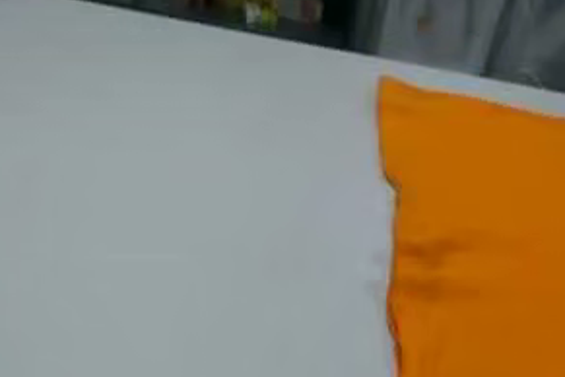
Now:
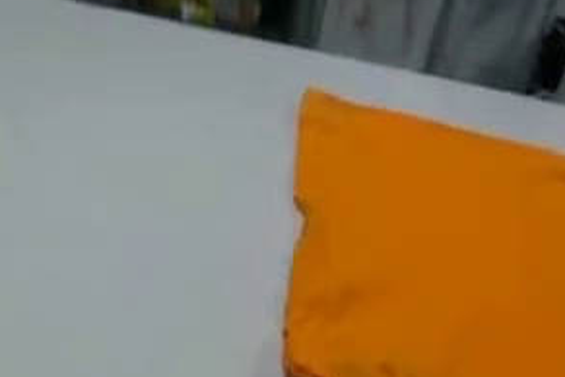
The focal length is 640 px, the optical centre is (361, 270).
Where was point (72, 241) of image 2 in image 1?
[157, 243]
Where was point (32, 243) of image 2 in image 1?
[121, 244]
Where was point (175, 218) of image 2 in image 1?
[249, 221]
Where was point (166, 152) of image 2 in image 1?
[239, 157]
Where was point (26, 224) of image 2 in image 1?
[115, 226]
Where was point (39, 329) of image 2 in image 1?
[131, 323]
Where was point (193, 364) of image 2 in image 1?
[268, 358]
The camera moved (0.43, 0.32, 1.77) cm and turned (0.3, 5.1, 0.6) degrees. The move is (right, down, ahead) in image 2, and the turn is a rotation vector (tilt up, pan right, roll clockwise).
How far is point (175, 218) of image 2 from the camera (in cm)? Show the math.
Same point in image 1: (249, 221)
Lens distortion: small
Without the rotation = (249, 221) rotated by (-0.3, -5.1, -0.6) degrees = (189, 225)
Parallax in x = 189 - 175 = 14 px
Pixels from centre = 189 - 361 = -172 px
Depth = (focal length · move right - pixels from centre · move ahead) / parallax = (640 · 0.43 - (-172) · 1.77) / 14 = (275.2 - (-304.44)) / 14 = 579.64 / 14 = 41.4 cm
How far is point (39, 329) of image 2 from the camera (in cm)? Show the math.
Same point in image 1: (131, 323)
Lens distortion: small
Without the rotation = (131, 323) rotated by (-0.3, -5.1, -0.6) degrees = (65, 331)
Parallax in x = 65 - 39 = 26 px
Pixels from centre = 65 - 361 = -296 px
Depth = (focal length · move right - pixels from centre · move ahead) / parallax = (640 · 0.43 - (-296) · 1.77) / 26 = (275.2 - (-523.92)) / 26 = 799.12 / 26 = 30.7 cm
